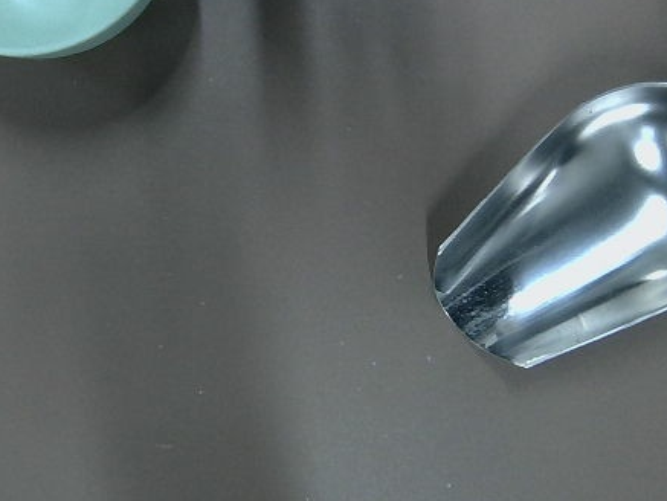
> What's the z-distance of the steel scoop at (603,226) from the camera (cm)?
Maybe 32.3 cm.
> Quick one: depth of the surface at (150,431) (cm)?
That's 34.7 cm.
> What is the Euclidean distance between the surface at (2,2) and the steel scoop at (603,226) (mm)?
About 298 mm apart.
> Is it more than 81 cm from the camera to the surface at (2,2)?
no
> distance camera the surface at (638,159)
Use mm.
I'd estimate 319 mm.
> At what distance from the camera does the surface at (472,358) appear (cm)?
Roughly 34.9 cm.
